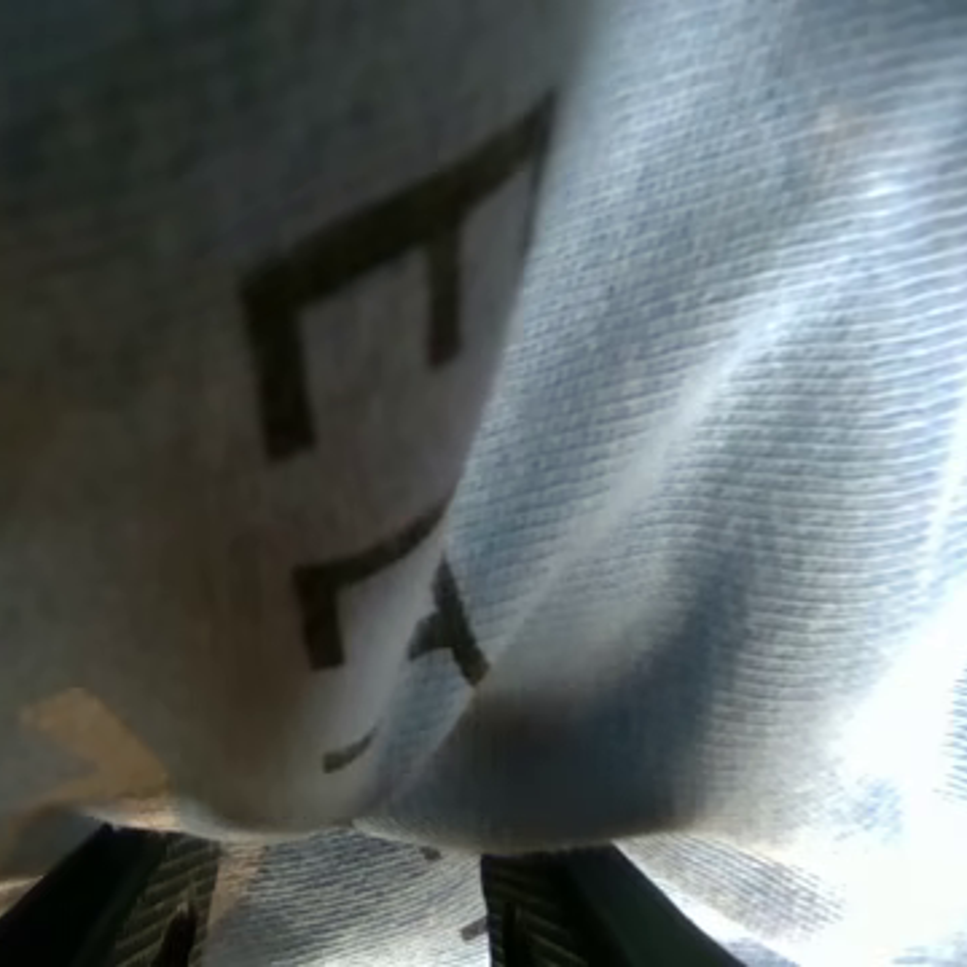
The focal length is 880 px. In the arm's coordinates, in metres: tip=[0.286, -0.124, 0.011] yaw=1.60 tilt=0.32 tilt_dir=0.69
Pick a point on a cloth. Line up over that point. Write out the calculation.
Cloth: at (678, 578)
Where the gripper would land: (346, 794)
Error right in the picture ≈ 0.031 m
Error up in the picture ≈ 0.028 m
Picture right, in the arm's axes = (cos(yaw), sin(yaw)) = (cos(1.60), sin(1.60)) = (-0.029, 1.000)
Picture up, in the arm's axes = (-sin(yaw), cos(yaw)) = (-1.000, -0.029)
Move = error right · picture right + error up · picture up = 0.031 · (-0.029, 1.000) + 0.028 · (-1.000, -0.029) = (-0.029, 0.030) m
Target = tip + move = (0.286, -0.124) + (-0.029, 0.030) = (0.257, -0.094) m
Length of the move = √((-0.029)² + 0.030²) = 0.042 m
Lined up before the move (within 0.02 m)? 0.042 ≥ 0.02, so no
